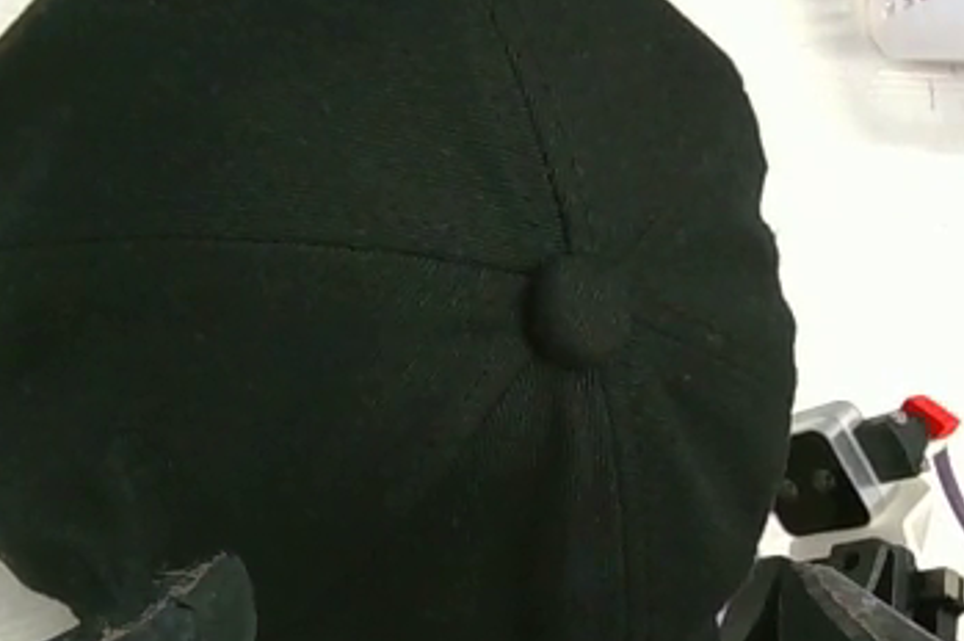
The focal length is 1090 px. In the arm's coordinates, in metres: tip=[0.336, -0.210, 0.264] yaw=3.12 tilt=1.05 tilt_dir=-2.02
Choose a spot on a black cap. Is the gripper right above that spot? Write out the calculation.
Black cap: at (330, 250)
Where the gripper would land: (415, 575)
Offset right in the image ≈ -0.014 m
Offset up in the image ≈ 0.051 m
Image right, in the arm's axes = (cos(yaw), sin(yaw)) = (cos(3.12), sin(3.12)) = (-1.000, 0.022)
Image up, in the arm's axes = (-sin(yaw), cos(yaw)) = (-0.022, -1.000)
Move = offset right × image right + offset up × image up = -0.014 × (-1.000, 0.022) + 0.051 × (-0.022, -1.000) = (0.013, -0.051) m
New position = tip + move = (0.336, -0.210) + (0.013, -0.051) = (0.349, -0.261) m
Length of the move = √(0.013² + (-0.051)²) = 0.053 m
Lined up (within 0.02 m)? 0.053 ≥ 0.02, so no
